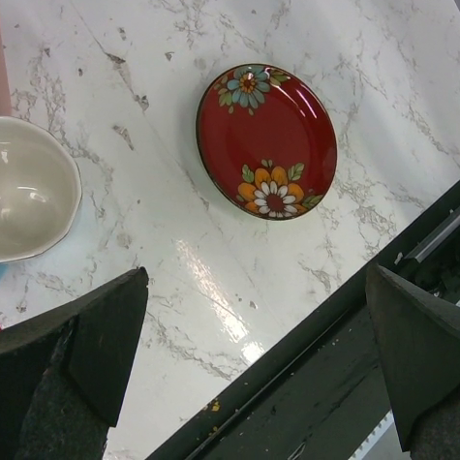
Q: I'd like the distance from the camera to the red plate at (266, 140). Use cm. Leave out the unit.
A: 38.9
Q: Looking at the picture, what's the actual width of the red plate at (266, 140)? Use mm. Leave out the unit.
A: 157
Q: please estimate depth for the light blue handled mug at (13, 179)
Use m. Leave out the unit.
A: 0.298
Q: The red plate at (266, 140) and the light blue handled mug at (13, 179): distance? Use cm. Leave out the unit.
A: 22.8
